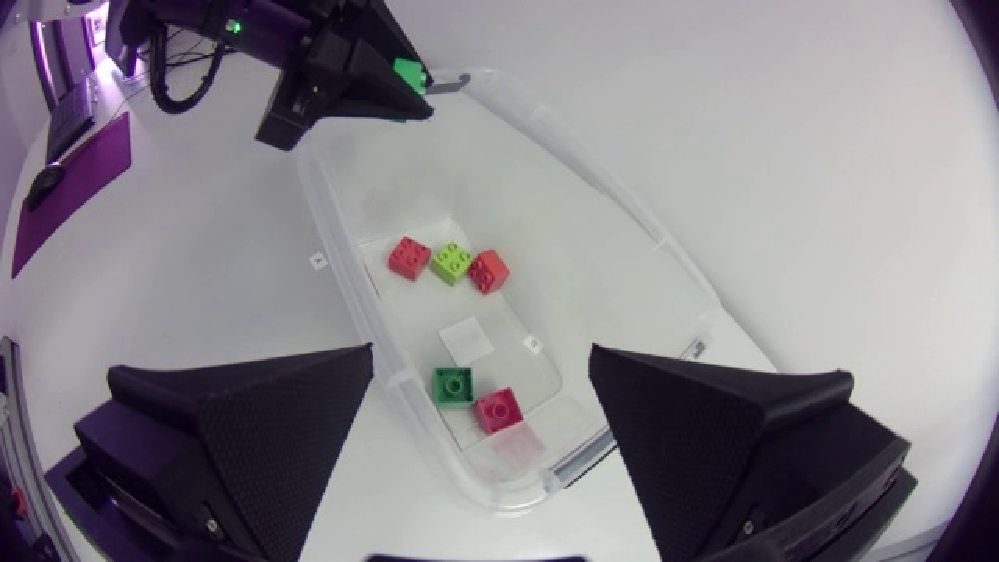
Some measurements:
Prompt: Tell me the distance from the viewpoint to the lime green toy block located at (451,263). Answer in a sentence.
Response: The lime green toy block located at (451,263) appears at a camera distance of 0.346 metres.

